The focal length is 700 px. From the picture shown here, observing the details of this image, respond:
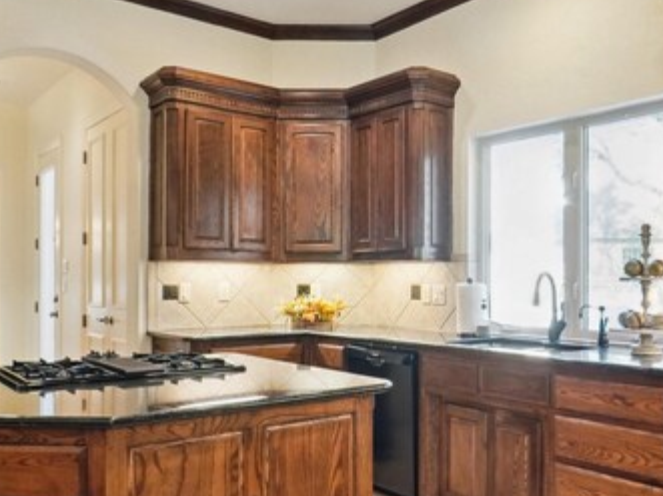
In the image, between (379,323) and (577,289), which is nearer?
(577,289)

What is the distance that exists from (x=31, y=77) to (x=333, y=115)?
3.32 m

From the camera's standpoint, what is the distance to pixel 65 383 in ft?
7.52

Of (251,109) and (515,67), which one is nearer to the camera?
(515,67)

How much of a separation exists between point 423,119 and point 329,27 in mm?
1302

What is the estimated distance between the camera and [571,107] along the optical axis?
12.1 ft

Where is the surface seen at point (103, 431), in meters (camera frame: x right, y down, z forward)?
(-0.57, 0.46, 1.84)

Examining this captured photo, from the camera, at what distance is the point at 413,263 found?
15.0 ft

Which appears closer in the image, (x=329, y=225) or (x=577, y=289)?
(x=577, y=289)

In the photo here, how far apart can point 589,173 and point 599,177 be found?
71 mm

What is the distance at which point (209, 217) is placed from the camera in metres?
4.64

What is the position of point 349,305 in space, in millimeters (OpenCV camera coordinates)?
(141, 413, 5077)

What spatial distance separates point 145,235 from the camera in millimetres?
4785

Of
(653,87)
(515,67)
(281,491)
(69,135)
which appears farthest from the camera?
(69,135)

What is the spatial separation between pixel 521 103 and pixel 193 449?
286 cm

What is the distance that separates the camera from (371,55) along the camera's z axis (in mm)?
5124

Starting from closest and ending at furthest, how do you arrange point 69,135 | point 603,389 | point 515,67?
point 603,389 → point 515,67 → point 69,135

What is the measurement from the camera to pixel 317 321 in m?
4.76

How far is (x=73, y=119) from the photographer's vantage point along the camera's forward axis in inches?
256

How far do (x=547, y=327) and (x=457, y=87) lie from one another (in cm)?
161

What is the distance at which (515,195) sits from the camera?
4.11 metres

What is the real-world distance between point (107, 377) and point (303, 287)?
9.18ft

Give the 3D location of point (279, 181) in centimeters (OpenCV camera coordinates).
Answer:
(-34, -45, 486)
